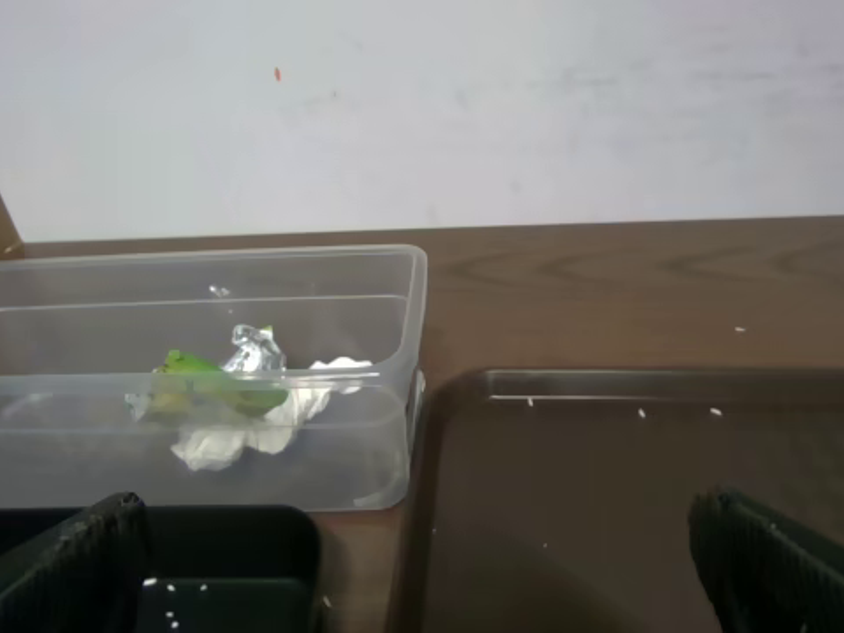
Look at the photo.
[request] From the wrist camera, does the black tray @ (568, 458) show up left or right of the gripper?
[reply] Right
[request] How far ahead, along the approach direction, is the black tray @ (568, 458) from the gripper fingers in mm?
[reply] 185 mm
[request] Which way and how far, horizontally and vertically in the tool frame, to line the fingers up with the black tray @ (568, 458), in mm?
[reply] Right 83 mm, down 142 mm
